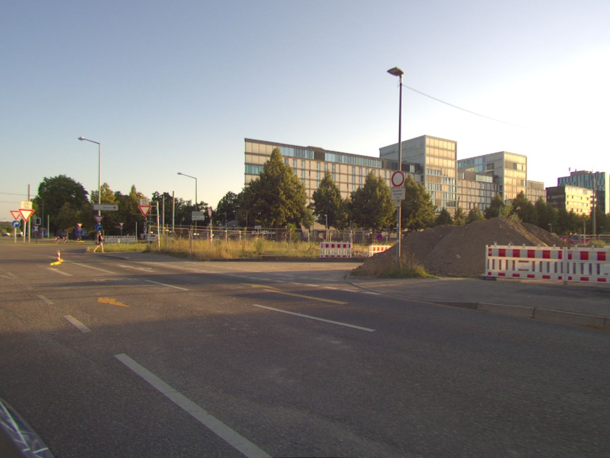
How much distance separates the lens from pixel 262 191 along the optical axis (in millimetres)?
56007

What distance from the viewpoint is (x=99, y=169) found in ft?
116

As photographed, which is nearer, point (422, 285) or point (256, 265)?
point (422, 285)

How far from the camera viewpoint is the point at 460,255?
15054 mm

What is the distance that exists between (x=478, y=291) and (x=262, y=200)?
5190 cm

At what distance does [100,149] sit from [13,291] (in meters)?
29.3

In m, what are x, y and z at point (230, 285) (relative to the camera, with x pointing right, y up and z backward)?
(-2.17, -1.60, -11.08)

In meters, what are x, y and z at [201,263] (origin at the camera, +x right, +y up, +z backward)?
(-5.74, -1.88, -21.32)

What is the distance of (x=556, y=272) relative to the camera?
13863mm

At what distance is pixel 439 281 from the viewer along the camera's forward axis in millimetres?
11364

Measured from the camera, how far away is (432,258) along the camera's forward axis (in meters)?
15.7

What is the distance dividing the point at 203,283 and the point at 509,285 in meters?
8.76

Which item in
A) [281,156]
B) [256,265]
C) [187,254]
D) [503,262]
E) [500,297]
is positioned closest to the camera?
[500,297]

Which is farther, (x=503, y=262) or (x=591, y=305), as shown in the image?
(x=503, y=262)

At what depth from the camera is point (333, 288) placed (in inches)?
419

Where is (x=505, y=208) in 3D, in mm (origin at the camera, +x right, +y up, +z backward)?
(38731, 3742, -72739)

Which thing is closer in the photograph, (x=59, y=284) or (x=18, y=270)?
(x=59, y=284)

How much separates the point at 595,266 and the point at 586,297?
10886 mm

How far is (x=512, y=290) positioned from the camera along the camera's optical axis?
925cm

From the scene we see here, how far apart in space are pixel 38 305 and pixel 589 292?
1198 cm

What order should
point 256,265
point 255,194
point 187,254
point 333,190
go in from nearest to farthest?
point 256,265, point 187,254, point 255,194, point 333,190

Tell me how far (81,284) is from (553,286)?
43.9ft

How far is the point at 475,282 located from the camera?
11086mm
